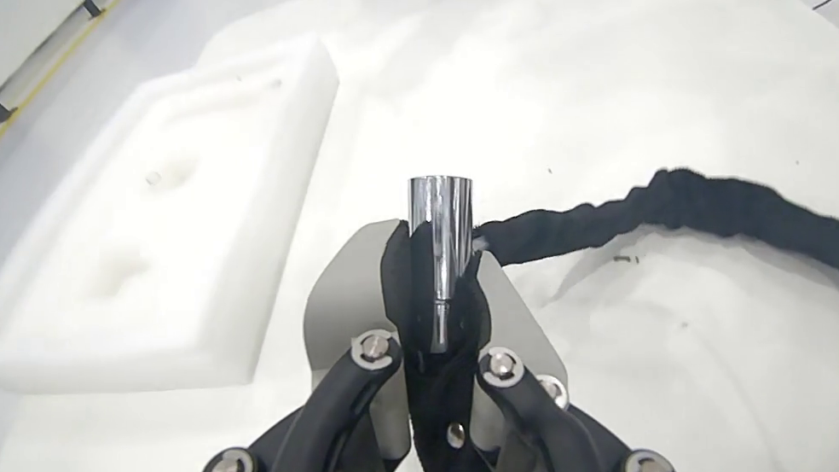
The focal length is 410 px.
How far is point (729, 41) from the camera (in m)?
0.287
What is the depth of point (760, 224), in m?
0.191
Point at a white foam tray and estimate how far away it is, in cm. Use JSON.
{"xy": [147, 273], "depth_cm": 24.3}
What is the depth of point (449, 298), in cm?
11.8
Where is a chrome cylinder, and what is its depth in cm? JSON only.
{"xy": [438, 204], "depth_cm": 12.2}
